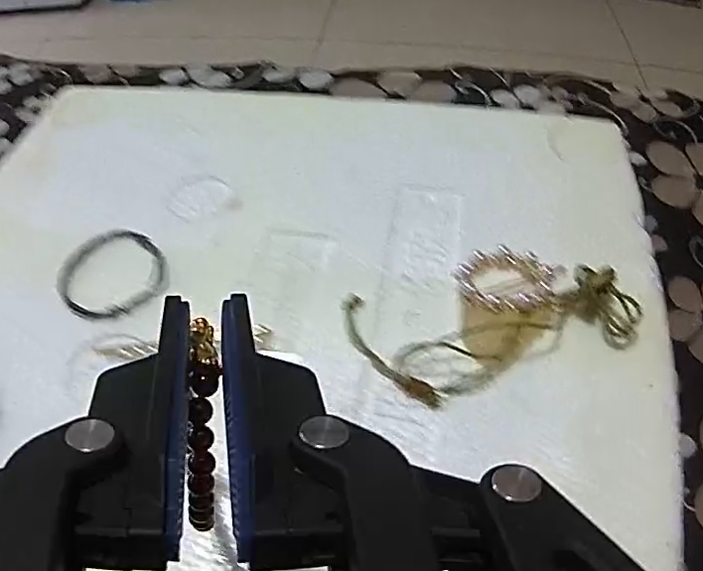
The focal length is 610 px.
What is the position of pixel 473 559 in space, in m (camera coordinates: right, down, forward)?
(0.018, 0.037, 0.075)

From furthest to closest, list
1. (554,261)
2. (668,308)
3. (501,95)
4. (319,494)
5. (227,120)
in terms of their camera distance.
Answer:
(501,95) → (668,308) → (227,120) → (554,261) → (319,494)

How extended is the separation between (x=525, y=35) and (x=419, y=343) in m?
1.349

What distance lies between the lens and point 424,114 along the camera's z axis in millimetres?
313

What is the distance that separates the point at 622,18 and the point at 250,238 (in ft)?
5.095

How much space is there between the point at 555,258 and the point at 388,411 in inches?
3.87

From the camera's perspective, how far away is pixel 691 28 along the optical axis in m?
1.401

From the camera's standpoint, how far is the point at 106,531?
0.068 metres

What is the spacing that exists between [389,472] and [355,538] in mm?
13

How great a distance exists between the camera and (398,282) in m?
0.245

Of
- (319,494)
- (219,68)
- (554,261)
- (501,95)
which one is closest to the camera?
(319,494)

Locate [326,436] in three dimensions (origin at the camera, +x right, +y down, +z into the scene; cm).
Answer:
(-0.3, 2.1, 8.5)

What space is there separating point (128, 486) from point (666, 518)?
0.184 meters

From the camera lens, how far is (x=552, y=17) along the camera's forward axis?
1.419m

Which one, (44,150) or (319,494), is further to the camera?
(44,150)

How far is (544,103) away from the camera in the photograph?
47.3 cm

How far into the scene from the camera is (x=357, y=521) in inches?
2.78

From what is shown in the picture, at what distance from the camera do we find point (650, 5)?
147.2cm

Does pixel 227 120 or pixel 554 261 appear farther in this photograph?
pixel 227 120

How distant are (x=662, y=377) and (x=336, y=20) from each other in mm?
1396

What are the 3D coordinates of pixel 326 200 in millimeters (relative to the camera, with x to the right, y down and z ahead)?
(-11, -38, 275)

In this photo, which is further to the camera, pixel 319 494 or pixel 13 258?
pixel 13 258

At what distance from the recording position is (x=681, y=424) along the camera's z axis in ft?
0.978
